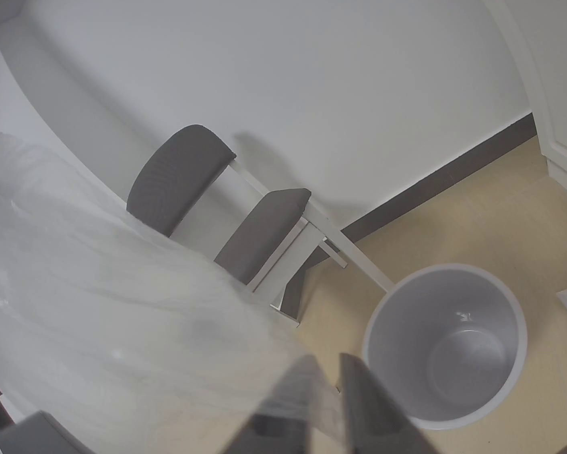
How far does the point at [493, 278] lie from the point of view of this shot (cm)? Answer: approximately 17.1 cm
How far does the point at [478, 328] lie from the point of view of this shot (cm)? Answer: approximately 27.6 cm
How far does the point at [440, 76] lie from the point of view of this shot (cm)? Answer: approximately 42.9 cm
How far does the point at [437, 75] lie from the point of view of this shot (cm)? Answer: approximately 43.0 cm
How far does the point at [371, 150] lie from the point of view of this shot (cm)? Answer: approximately 63.8 cm
